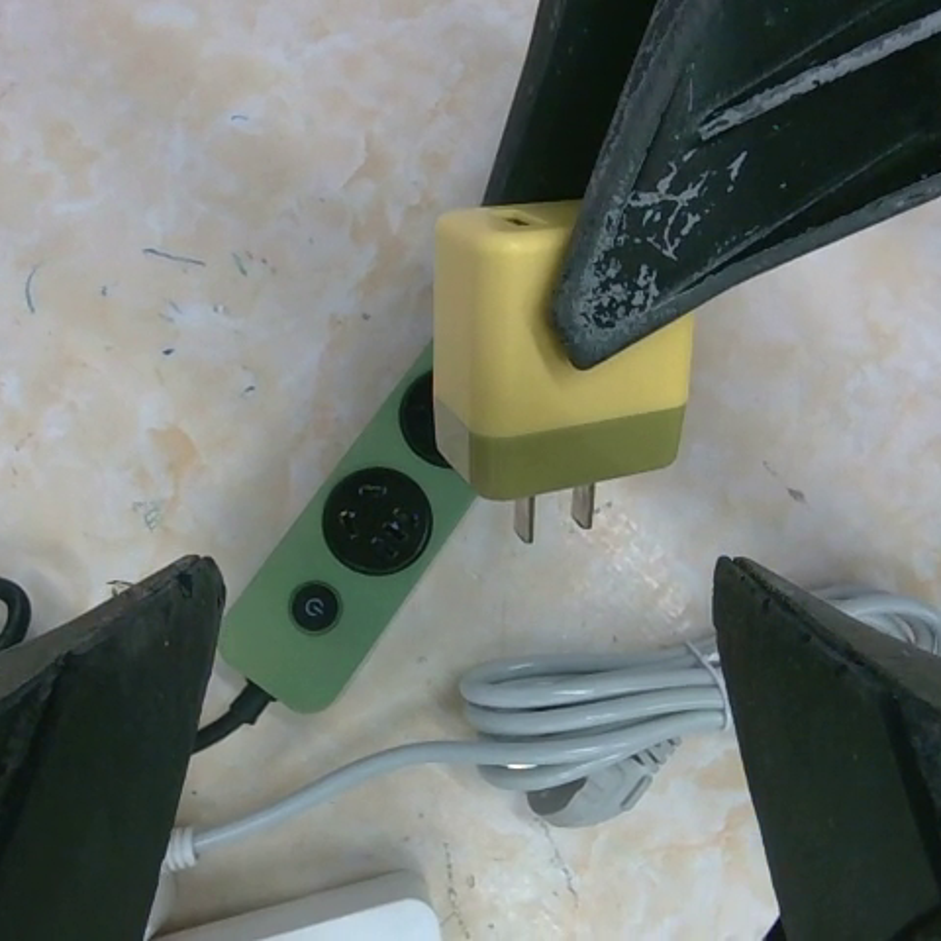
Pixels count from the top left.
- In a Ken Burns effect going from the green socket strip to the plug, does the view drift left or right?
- Right
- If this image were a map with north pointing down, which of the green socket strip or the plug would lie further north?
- The green socket strip
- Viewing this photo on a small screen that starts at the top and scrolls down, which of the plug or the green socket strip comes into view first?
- The plug
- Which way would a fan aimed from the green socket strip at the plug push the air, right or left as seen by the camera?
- Right
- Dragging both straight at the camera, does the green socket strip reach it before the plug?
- No
